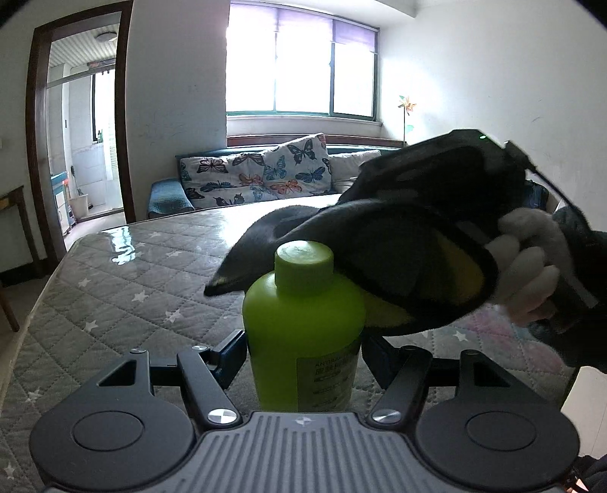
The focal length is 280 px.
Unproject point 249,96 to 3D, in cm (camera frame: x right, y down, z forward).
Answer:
(-54.2, -160.3, 227.7)

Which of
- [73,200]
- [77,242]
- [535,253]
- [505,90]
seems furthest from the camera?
[73,200]

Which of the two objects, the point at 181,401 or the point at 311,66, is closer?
the point at 181,401

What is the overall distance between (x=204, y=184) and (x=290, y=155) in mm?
615

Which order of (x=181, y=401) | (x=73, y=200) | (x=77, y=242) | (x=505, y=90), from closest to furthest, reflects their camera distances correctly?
(x=181, y=401)
(x=77, y=242)
(x=505, y=90)
(x=73, y=200)

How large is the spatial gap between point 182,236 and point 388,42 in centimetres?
333.3

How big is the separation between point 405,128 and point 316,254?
306.4 cm

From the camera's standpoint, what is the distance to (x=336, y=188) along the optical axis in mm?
1981

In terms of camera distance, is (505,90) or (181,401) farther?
(505,90)

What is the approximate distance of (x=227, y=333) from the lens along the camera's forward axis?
9.13 inches

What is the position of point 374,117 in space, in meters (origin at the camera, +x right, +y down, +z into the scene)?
(0.812, -1.761, 2.946)

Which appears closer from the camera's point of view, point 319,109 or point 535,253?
point 535,253

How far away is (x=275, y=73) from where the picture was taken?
7.449 feet

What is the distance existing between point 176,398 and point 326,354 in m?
0.126

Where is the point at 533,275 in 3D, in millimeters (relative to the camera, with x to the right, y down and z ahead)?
(130, 6, 122)

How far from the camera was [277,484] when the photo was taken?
0.045 metres

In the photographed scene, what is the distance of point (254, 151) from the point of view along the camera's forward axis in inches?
67.25

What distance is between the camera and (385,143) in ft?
8.756

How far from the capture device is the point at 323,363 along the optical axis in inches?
4.09

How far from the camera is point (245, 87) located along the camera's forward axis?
2224 mm

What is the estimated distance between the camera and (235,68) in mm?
2087

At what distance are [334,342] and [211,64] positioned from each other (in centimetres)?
203.1

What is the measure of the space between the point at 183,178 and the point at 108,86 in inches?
99.45
